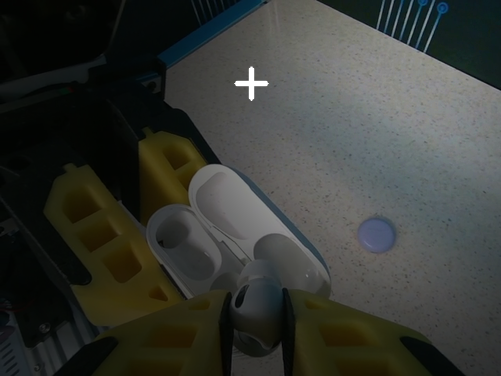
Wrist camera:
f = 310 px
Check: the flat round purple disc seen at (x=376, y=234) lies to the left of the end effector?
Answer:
no
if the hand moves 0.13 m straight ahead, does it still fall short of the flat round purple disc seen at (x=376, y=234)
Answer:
yes
